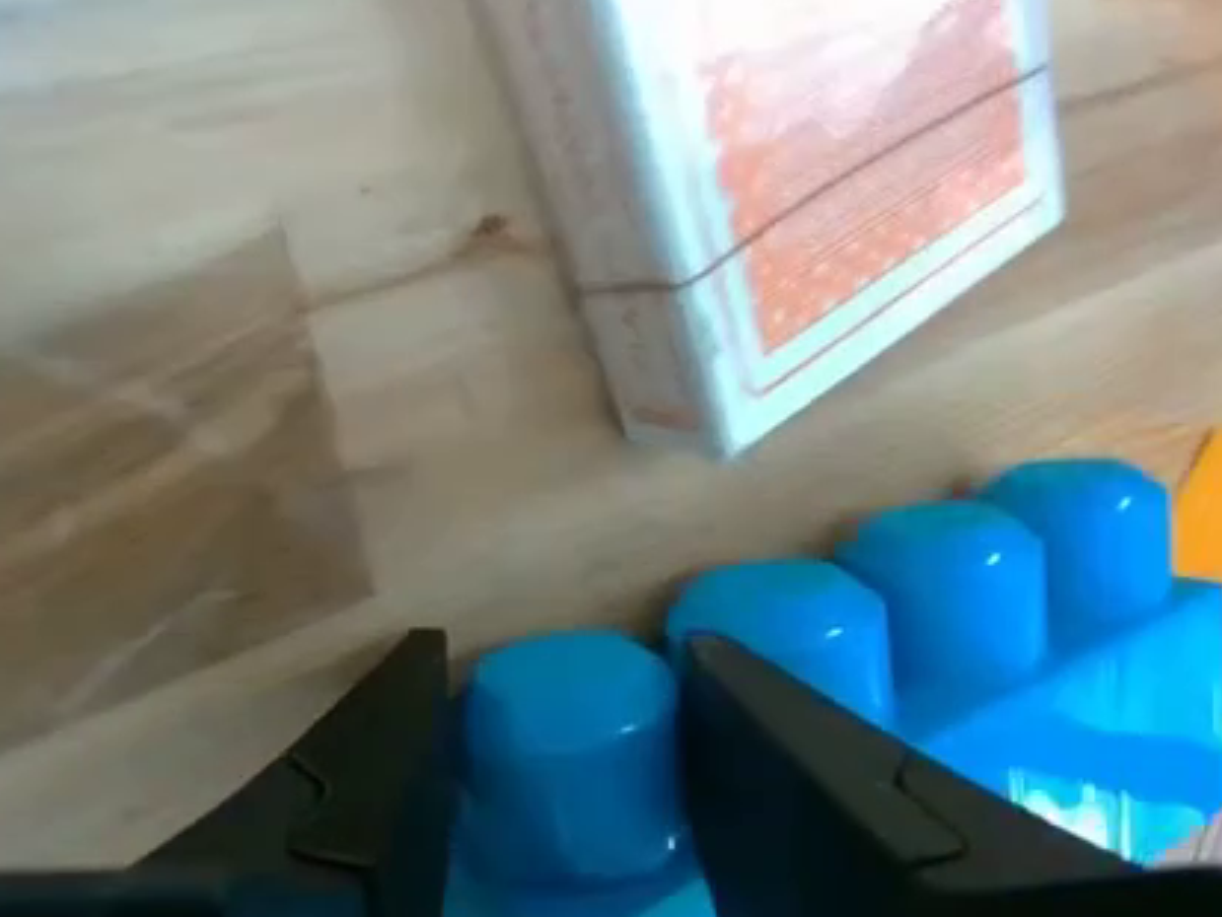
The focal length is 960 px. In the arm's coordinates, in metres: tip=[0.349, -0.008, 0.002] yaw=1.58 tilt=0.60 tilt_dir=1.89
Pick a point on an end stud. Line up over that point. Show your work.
End stud: at (569, 770)
Spot straight below the gripper: (574, 682)
Offset right in the picture: about -0.011 m
Offset up in the picture: about -0.002 m
Picture right, in the arm's axes = (cos(yaw), sin(yaw)) = (cos(1.58), sin(1.58)) = (-0.009, 1.000)
Picture up, in the arm's axes = (-sin(yaw), cos(yaw)) = (-1.000, -0.009)
Move = offset right * picture right + offset up * picture up = -0.011 * (-0.009, 1.000) + (-0.002) * (-1.000, -0.009) = (0.002, -0.011) m
Target = tip + move = (0.349, -0.008) + (0.002, -0.011) = (0.351, -0.019) m
Length of the move = sqrt(0.002^2 + (-0.011)^2) = 0.011 m
Lined up before moving (within 0.02 m)? 0.011 < 0.02, so yes
